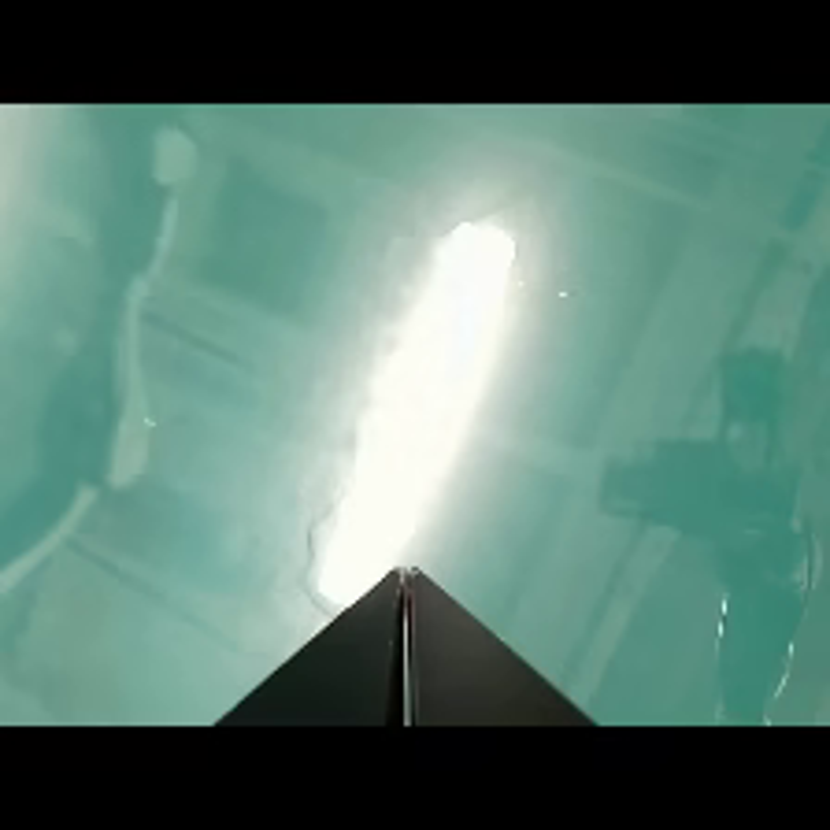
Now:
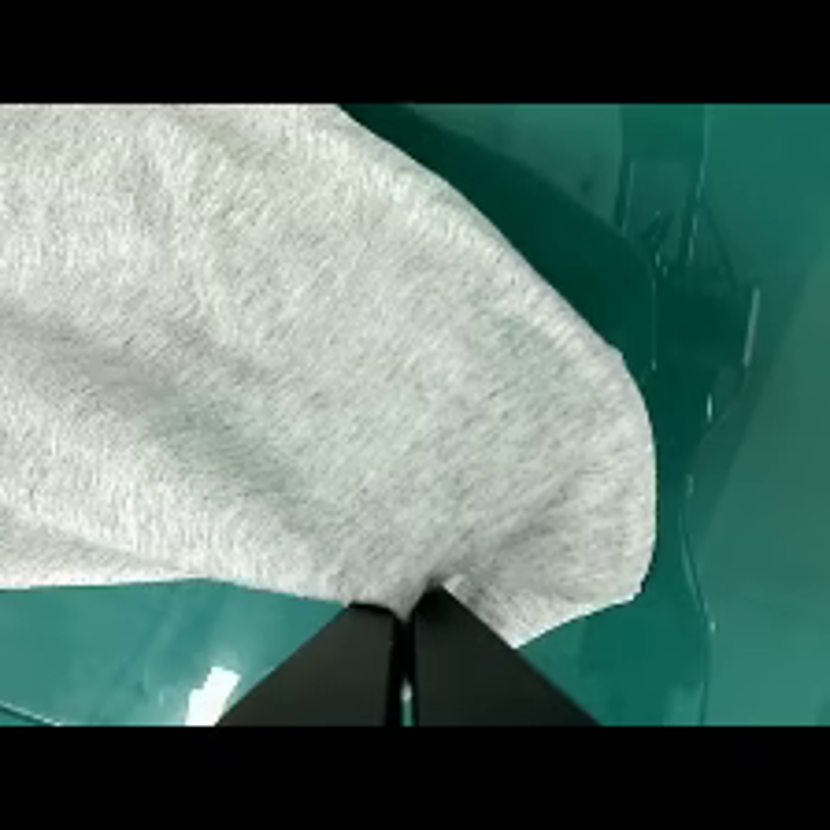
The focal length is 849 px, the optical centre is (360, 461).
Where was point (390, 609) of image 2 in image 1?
on the gripper
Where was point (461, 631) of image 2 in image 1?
on the gripper
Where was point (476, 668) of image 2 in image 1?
on the gripper
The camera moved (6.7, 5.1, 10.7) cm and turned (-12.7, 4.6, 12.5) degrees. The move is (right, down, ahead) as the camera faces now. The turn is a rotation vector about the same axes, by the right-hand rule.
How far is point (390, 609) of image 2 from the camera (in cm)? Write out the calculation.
Same point in image 1: it moves with the camera, so can't triangulate
Depth ≈ 14.4 cm
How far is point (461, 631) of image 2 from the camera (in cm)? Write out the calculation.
Same point in image 1: it moves with the camera, so can't triangulate
Depth ≈ 13.3 cm
